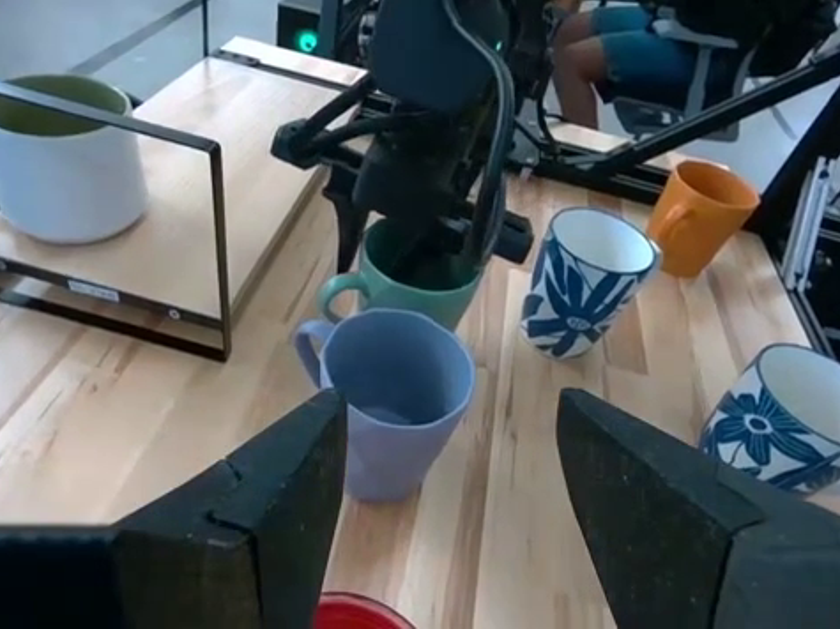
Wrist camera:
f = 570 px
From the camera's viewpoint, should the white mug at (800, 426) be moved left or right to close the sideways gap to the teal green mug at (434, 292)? Left.
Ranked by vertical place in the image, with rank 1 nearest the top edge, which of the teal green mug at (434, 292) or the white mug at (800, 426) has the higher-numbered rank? The white mug.
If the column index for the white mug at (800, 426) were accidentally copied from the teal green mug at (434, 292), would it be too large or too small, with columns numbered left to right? Too small.
